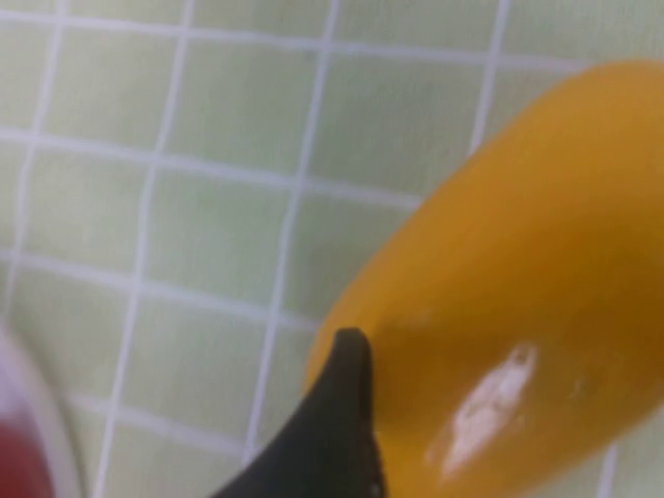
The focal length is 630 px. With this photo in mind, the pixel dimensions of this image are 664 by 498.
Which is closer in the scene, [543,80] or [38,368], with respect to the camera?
[543,80]

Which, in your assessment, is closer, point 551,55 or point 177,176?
point 551,55

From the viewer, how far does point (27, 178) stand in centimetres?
22.6

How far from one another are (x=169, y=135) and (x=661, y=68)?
0.487 feet

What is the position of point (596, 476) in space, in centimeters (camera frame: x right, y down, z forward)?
(7.1, 5.7, 16.8)

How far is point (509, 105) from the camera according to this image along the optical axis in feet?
0.594

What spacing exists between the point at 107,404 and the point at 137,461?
0.071ft

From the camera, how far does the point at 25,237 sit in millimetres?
224

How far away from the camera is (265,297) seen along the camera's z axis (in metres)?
0.197

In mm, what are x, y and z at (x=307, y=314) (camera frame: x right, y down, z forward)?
(-7, 16, 193)

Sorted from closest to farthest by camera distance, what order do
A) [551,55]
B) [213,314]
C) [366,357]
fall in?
[366,357], [551,55], [213,314]

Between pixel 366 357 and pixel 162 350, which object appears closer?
pixel 366 357

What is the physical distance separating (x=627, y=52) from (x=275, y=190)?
0.108 m

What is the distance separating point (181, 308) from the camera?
0.205m

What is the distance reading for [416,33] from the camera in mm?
190

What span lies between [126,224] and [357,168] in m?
0.082

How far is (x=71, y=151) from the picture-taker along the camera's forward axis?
22.2 centimetres

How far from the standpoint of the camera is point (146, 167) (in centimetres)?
21.3

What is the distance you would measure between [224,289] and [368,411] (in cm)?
12.2

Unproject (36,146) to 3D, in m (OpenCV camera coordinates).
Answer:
(-0.104, -0.041, 0.226)

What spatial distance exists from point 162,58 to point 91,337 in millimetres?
97

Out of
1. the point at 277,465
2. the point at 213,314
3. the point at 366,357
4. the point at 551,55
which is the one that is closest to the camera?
the point at 277,465

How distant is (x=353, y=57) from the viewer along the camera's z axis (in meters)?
0.195
